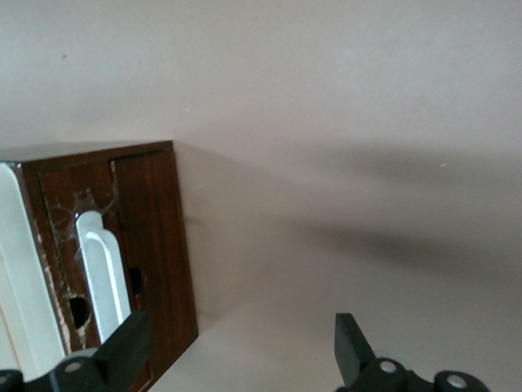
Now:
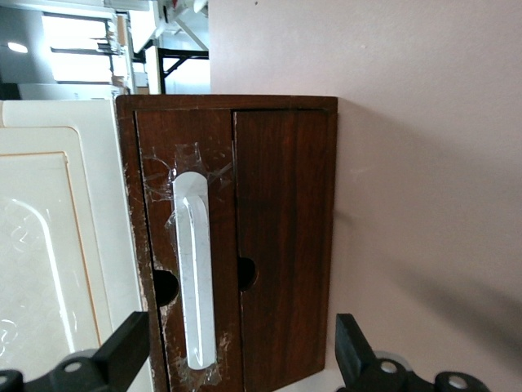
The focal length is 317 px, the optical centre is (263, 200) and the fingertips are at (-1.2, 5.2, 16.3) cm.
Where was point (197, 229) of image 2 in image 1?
[112, 251]
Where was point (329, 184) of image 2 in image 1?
[177, 200]
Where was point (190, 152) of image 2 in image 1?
[84, 196]
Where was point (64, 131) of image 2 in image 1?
out of view
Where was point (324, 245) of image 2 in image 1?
[182, 244]
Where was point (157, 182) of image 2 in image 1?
[64, 225]
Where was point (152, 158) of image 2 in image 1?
[57, 207]
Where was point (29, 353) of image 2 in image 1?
out of view
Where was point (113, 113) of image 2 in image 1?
[15, 176]
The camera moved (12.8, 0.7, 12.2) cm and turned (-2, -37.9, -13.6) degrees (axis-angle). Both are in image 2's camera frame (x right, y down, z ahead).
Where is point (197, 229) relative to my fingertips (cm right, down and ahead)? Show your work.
In image 1: (112, 251)
Lens distortion: small
Without the rotation = (112, 251) rotated by (2, 37.9, 13.6) degrees = (325, 226)
Shift in x = 325 - 197 = 128 px
Pixels from centre = 325 - 263 = 62 px
Depth = (focal length · move right - pixels from centre · move ahead) / shift = (317 · 12.8 - 62 · 12.2) / 128 = (4057.6 - 756.4) / 128 = 3301.2 / 128 = 25.8 cm
Right of the camera = (x - centre x) · depth / focal length = (197 - 263) · 25.8 / 317 = -5.4 cm
Down from the camera = (y - centre y) · depth / focal length = (229 - 200) · 25.8 / 317 = 2.4 cm
From the fingertips = (right, down, depth) - fingertips = (-5.4, 2.4, 25.8) - (-1.2, 5.2, 16.3) = (-4.2, -2.8, 9.5) cm
Between the fingers? no
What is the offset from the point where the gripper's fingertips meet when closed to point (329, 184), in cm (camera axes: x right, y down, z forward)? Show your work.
In image 1: (177, 200)
Lens distortion: small
Without the rotation = (177, 200) rotated by (2, 37.9, 13.6) degrees = (398, 194)
Shift in x = 398 - 329 = 69 px
Pixels from centre = 398 - 263 = 135 px
Depth = (focal length · move right - pixels from centre · move ahead) / shift = (317 · 12.8 - 135 · 12.2) / 69 = (4057.6 - 1647) / 69 = 2410.6 / 69 = 34.9 cm
Right of the camera = (x - centre x) · depth / focal length = (329 - 263) · 34.9 / 317 = 7.3 cm
Down from the camera = (y - centre y) · depth / focal length = (184 - 200) · 34.9 / 317 = -1.8 cm
From the fingertips = (right, down, depth) - fingertips = (7.3, -1.8, 34.9) - (-1.2, 5.2, 16.3) = (8.5, -7.0, 18.6) cm
Between the fingers? no
